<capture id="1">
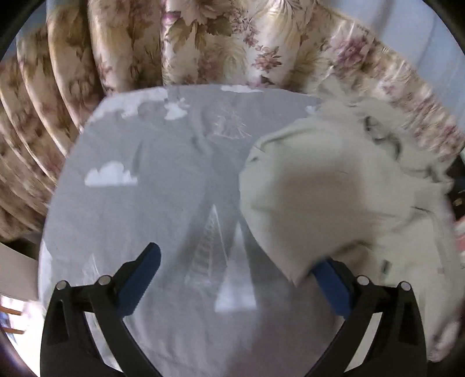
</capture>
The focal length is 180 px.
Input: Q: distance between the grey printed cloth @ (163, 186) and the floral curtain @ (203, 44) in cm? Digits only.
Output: 34.6
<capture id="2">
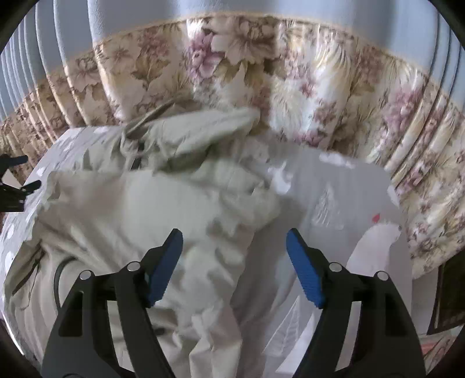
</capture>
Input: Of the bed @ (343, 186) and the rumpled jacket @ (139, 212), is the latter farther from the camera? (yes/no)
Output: No
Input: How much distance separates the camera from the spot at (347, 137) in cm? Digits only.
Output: 43.4
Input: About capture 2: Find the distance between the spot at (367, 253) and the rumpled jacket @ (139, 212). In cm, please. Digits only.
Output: 31.2
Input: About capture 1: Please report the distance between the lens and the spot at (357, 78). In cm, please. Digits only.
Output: 42.2
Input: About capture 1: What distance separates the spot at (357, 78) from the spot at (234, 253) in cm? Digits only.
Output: 68.4
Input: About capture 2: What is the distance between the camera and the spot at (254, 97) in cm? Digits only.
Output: 41.4
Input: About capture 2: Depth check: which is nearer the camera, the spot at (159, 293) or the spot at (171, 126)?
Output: spot at (159, 293)
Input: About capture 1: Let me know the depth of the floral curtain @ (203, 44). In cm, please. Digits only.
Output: 30.0
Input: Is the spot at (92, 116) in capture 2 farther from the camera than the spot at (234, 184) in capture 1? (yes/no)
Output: Yes
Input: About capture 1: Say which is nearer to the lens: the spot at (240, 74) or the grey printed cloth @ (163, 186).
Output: grey printed cloth @ (163, 186)
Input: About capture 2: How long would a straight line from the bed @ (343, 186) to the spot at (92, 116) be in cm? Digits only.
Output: 74.2
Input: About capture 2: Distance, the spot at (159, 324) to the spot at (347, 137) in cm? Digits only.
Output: 58.5
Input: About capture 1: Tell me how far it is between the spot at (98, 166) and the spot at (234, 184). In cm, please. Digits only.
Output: 18.3
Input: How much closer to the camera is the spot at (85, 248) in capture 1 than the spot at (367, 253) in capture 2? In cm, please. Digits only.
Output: 5.6
